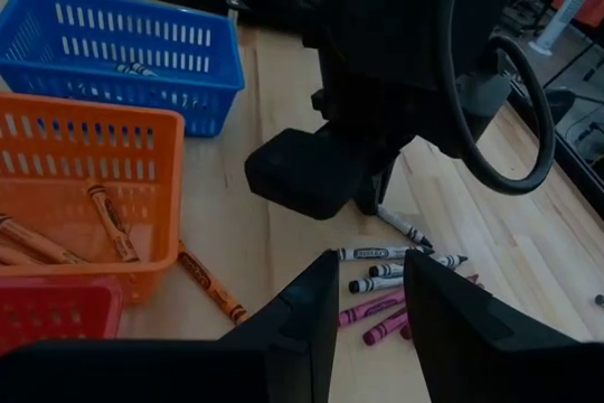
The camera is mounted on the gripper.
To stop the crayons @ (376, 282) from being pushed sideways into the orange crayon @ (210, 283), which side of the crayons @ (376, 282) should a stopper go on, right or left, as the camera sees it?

left

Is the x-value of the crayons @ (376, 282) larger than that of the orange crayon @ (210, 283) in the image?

yes

